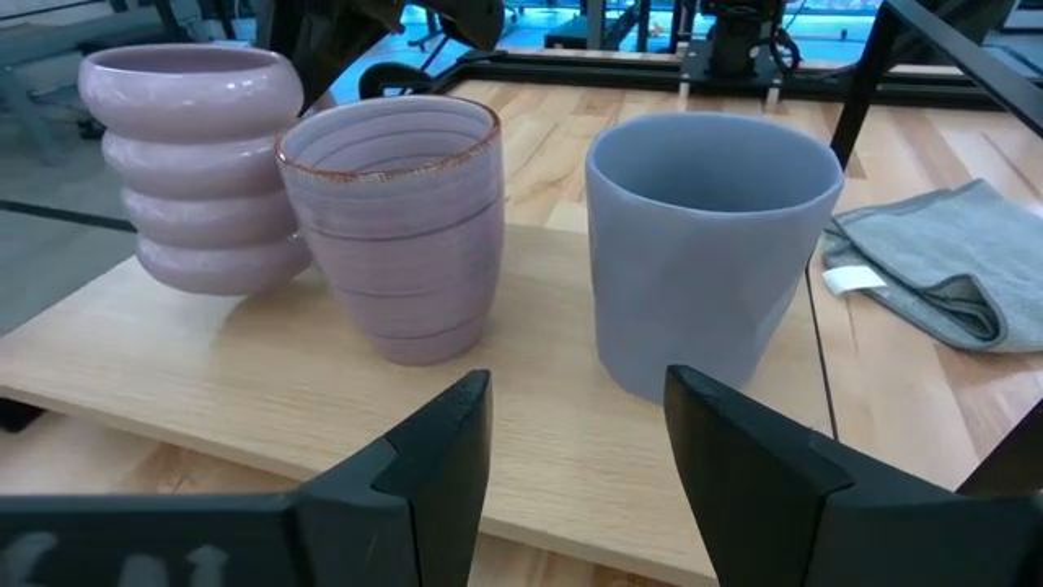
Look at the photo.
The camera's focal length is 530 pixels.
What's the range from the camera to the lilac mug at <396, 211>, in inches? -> 7 inches
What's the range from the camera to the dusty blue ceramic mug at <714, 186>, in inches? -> 9 inches
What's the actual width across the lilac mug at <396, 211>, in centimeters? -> 8 centimeters
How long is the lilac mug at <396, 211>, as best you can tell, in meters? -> 0.12 meters
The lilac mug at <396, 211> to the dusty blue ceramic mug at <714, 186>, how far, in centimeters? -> 14 centimeters
